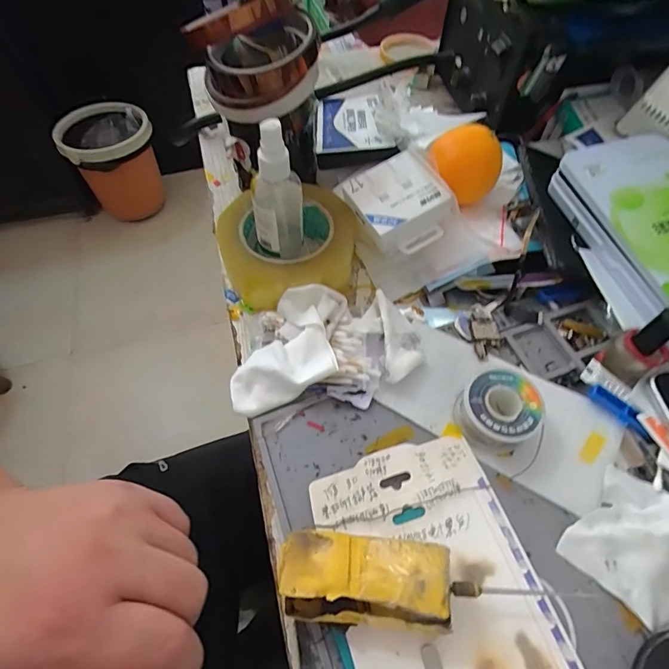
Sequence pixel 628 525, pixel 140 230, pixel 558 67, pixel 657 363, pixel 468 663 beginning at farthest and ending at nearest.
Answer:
pixel 140 230, pixel 558 67, pixel 657 363, pixel 628 525, pixel 468 663

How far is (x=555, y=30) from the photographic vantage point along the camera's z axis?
0.370 m

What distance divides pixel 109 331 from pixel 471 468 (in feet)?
4.058

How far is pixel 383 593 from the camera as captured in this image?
8.81 inches

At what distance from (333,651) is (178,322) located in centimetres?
116.3

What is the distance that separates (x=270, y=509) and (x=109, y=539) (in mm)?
121

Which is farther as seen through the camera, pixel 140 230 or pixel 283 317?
pixel 140 230

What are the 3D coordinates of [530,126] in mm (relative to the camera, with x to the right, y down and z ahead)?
(213, -227, 460)

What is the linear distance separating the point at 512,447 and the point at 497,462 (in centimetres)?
1.5

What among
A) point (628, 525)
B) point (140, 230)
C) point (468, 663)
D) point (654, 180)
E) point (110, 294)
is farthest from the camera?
point (140, 230)

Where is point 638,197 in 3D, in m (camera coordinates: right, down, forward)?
(0.246, -0.111, 0.341)

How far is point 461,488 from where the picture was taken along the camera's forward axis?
283 mm

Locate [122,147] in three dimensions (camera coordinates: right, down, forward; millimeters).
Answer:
(-620, -546, 1231)

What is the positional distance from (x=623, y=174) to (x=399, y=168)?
185 millimetres

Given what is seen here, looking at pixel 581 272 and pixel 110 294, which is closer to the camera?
pixel 581 272

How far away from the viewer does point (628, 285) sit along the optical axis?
1.074ft

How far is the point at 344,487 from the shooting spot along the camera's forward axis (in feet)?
0.926

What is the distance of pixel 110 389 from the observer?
1.258m

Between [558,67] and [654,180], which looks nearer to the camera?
[654,180]

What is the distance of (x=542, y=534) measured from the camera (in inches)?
10.88

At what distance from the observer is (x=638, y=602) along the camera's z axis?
0.827 ft

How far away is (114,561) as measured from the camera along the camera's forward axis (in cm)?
17.8

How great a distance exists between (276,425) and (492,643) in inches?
7.30
